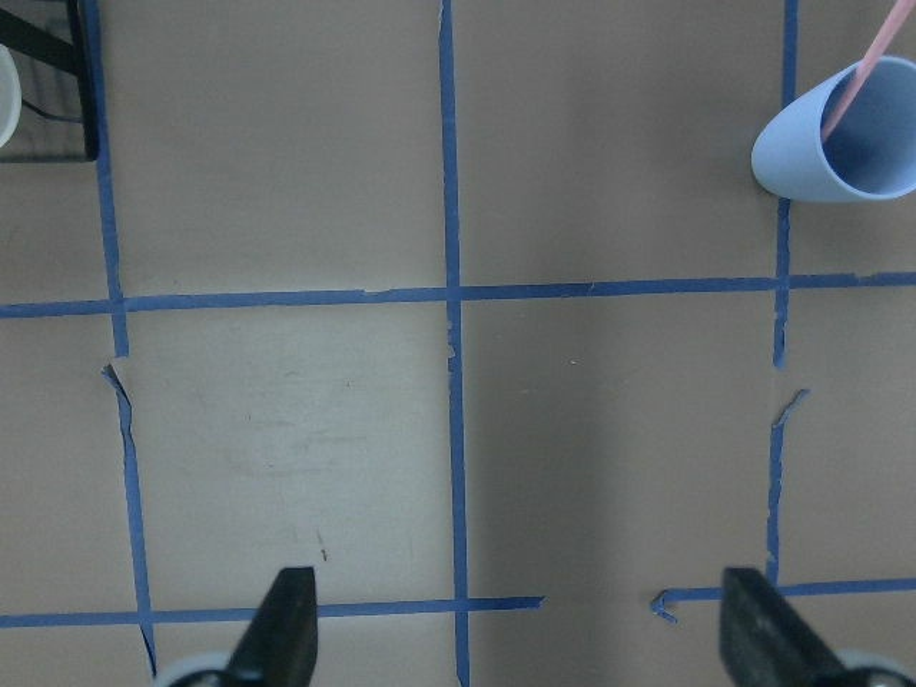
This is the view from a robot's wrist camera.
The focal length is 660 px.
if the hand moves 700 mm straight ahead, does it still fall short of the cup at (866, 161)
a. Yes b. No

b

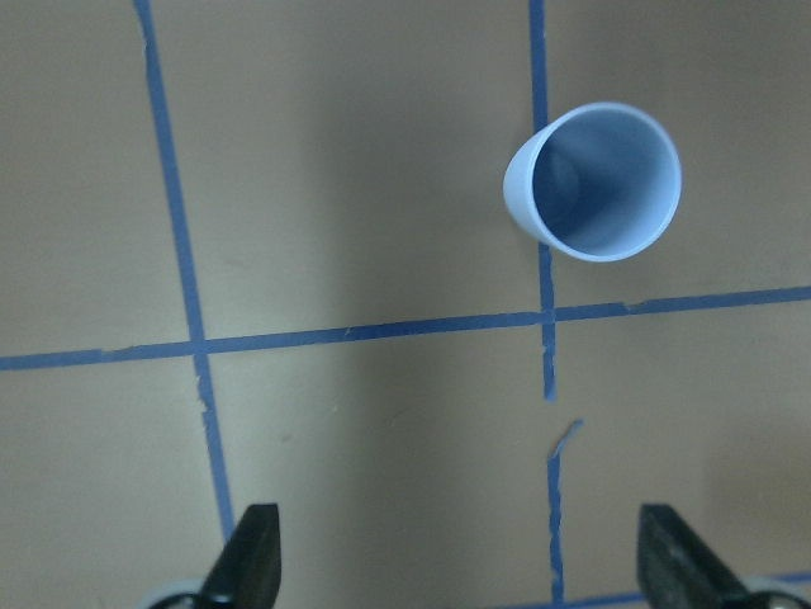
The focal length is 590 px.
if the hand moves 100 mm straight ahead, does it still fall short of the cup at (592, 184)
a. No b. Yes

b

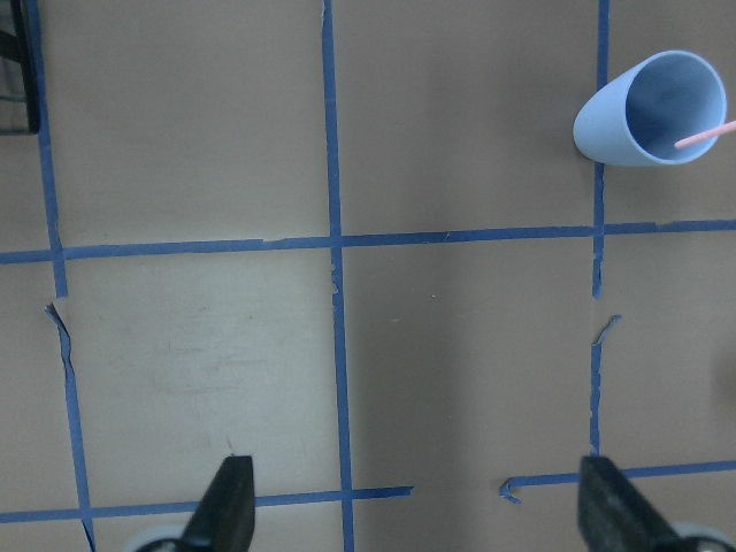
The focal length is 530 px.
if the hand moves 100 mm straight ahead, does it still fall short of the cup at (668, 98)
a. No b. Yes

b

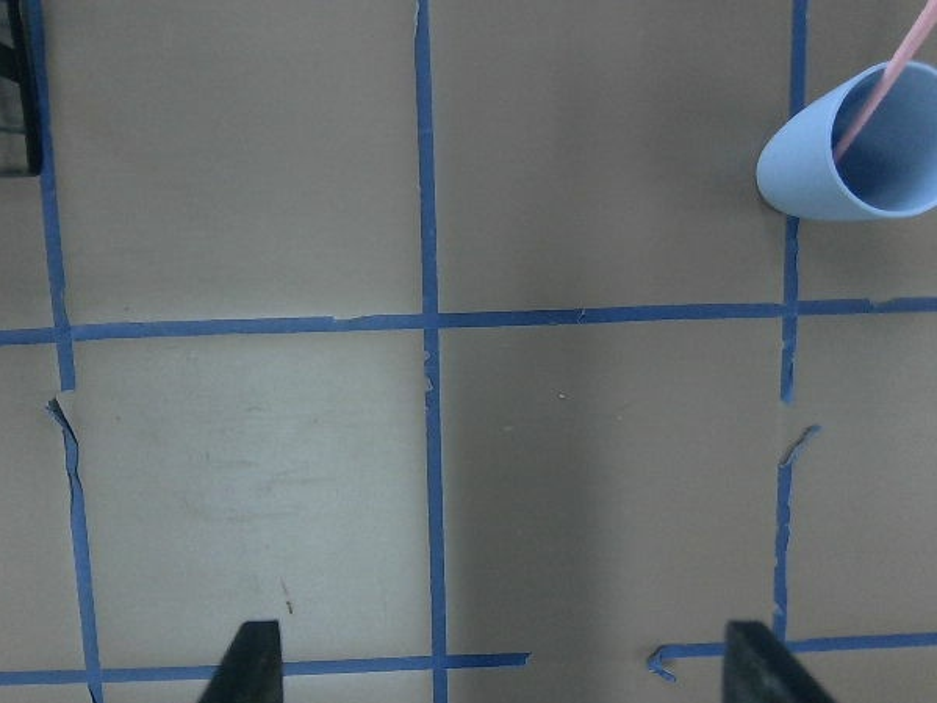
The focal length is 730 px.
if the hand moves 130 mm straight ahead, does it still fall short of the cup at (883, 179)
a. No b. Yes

b

